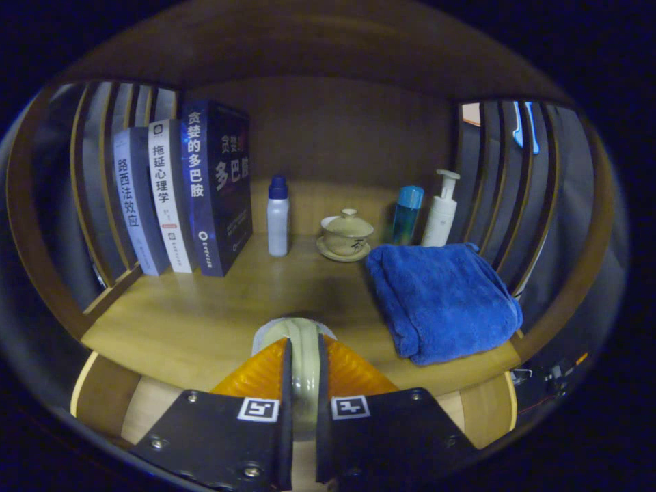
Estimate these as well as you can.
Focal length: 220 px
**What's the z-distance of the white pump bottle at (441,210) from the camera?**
About 13 inches

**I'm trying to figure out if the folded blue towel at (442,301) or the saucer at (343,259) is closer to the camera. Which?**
The folded blue towel

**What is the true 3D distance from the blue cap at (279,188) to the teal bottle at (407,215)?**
About 8 inches

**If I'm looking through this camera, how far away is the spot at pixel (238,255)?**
About 13 inches

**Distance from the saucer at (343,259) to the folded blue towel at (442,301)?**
About 7 inches

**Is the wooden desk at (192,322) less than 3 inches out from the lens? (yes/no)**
No

